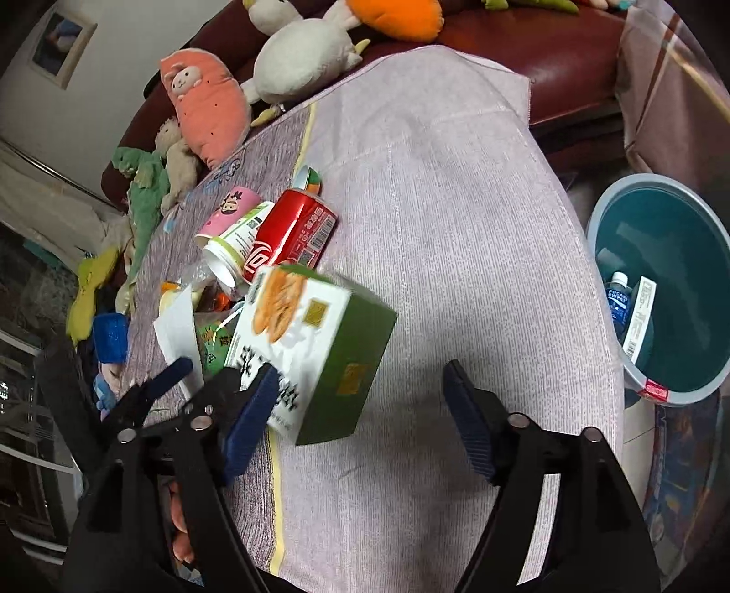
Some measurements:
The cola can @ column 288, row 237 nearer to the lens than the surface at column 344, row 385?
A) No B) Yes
A
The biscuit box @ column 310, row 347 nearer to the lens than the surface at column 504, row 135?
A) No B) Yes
B
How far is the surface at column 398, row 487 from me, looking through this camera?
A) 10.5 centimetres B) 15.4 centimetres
B
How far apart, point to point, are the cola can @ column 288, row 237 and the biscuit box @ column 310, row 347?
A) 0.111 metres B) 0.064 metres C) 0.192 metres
A
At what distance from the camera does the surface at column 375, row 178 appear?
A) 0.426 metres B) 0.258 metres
B
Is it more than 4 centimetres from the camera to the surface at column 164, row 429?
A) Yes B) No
A
